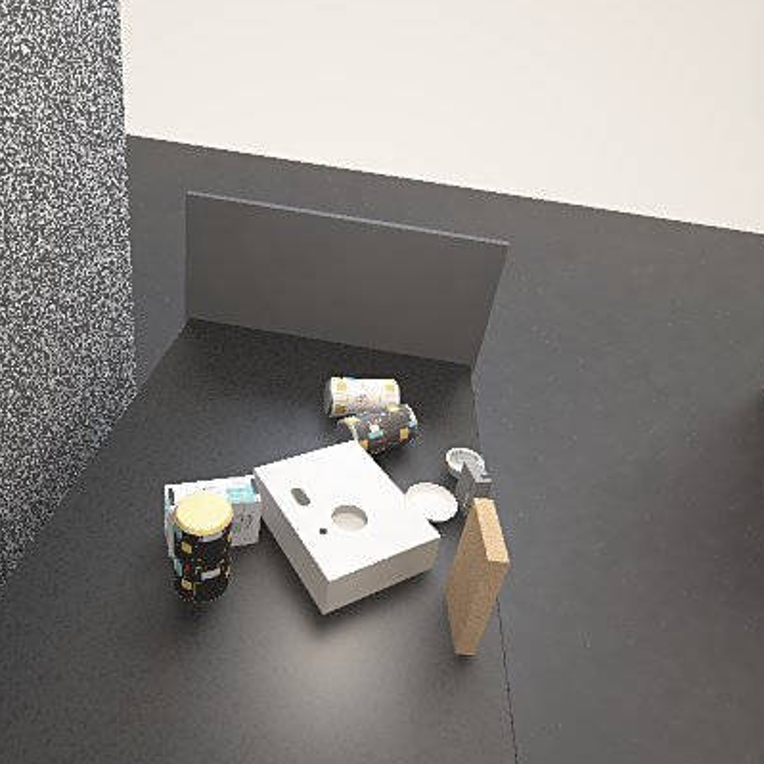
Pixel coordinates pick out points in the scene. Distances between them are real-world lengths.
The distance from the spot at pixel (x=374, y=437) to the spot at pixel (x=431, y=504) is 132mm.
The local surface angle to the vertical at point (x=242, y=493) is 88°.
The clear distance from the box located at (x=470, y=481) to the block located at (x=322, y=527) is 103mm.
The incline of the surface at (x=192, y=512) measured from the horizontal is 0°.
